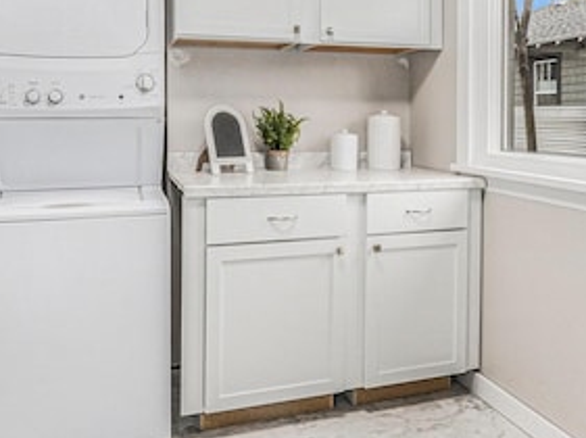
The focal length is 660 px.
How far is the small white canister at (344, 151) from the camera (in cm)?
293.6
